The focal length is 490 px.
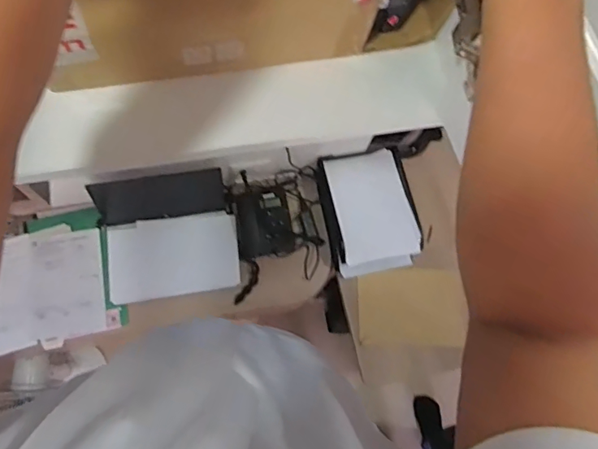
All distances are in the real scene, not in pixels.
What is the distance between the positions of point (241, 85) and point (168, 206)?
36.22 inches

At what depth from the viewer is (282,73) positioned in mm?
586

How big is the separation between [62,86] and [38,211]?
101.4 cm

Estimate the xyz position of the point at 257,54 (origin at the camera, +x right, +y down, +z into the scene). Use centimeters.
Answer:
(-4.7, -19.3, 55.6)

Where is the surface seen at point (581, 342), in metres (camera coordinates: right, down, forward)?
(0.170, 0.071, 0.309)

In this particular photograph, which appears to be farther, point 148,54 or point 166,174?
point 166,174

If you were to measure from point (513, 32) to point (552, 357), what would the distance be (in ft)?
0.646

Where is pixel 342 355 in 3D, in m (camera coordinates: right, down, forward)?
(0.180, 0.548, 2.072)

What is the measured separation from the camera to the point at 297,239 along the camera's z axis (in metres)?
1.463

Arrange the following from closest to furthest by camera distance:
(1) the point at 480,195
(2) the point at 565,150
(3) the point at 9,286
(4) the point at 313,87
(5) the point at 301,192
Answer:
(2) the point at 565,150
(1) the point at 480,195
(4) the point at 313,87
(3) the point at 9,286
(5) the point at 301,192

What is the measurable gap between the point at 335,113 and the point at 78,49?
0.975 feet

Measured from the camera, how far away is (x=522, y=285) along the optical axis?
325 mm

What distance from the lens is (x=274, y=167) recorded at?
4.781ft

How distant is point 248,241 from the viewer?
145.1cm

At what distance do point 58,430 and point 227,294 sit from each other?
47.40 inches

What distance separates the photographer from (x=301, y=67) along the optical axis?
1.940 feet

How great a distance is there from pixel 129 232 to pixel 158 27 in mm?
1028

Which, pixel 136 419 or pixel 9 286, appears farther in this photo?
pixel 9 286

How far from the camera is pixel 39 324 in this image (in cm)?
131.3

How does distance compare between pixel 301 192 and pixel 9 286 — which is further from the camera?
pixel 301 192

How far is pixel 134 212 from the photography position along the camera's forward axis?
1.421 metres

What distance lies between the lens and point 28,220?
1410 millimetres

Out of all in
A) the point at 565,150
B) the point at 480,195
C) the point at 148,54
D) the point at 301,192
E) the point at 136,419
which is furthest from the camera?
the point at 301,192
